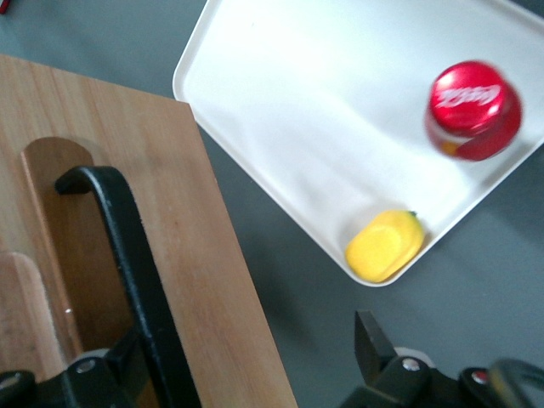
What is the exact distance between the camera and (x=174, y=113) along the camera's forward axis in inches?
8.76

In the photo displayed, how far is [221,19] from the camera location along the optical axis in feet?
1.319

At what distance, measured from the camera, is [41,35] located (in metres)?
0.615

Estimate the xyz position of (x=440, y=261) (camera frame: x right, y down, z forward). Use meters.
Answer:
(0.156, 0.054, 0.309)

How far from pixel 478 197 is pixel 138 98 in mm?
283

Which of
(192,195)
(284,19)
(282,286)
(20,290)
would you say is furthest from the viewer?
(282,286)

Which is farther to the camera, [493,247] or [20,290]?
[493,247]

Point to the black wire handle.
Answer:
(128, 254)

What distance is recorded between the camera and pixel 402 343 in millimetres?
337

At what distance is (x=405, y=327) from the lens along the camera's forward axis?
0.333 meters

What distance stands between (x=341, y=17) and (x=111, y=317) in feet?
1.092

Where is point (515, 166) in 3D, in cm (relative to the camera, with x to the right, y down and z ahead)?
(20.0, -3.2, 27.0)

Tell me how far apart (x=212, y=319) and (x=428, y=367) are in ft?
0.385

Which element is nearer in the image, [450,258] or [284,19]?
[450,258]

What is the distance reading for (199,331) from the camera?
171 millimetres

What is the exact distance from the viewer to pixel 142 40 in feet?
1.569

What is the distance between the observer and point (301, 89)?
36.0 cm

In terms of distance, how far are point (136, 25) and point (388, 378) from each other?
55.4 centimetres
